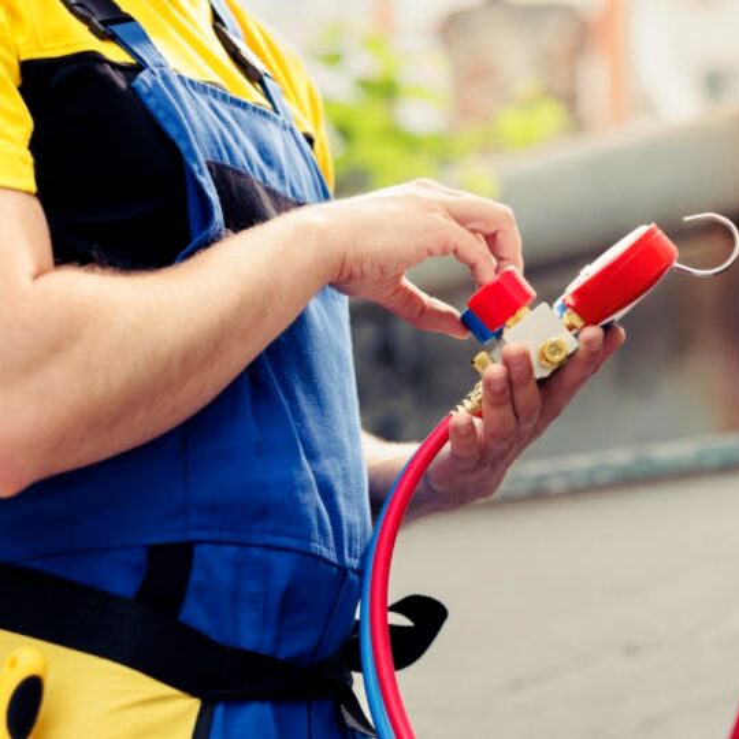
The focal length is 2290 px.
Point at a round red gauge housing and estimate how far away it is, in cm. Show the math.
Location: (621, 275)
Opposite edges: (575, 311), (668, 238)
Span in the image = √((668 − 575)² + (311 − 238)²) = 118 px
True span ≈ 7.5 cm
Distance from the camera = focal length × true span / span in the image = 2290 × 7.5 / 118 = 145.6 cm
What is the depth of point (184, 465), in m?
1.435
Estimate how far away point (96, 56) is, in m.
1.435
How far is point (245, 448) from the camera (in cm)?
145.1
